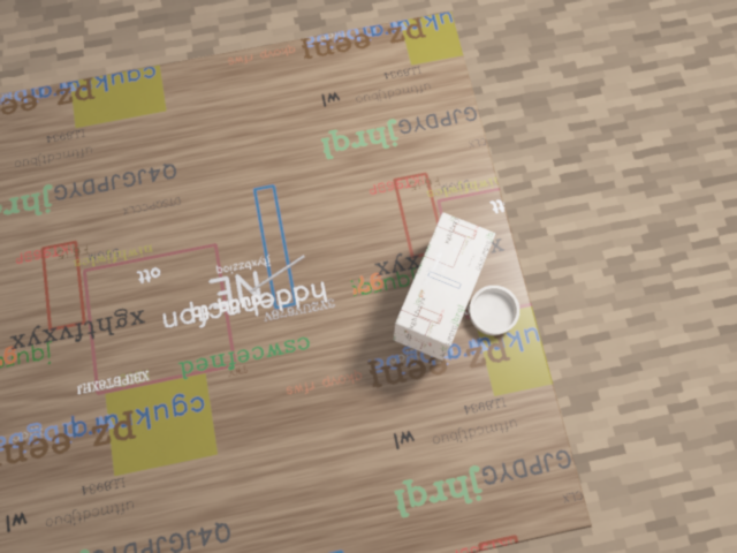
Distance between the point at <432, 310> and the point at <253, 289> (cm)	21 cm
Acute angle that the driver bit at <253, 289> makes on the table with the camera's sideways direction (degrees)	35 degrees
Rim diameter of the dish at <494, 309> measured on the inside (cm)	5 cm
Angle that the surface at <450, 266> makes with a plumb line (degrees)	90 degrees
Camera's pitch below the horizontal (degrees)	74 degrees
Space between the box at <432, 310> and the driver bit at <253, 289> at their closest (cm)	13 cm
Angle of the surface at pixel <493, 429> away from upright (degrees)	90 degrees
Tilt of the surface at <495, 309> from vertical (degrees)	90 degrees
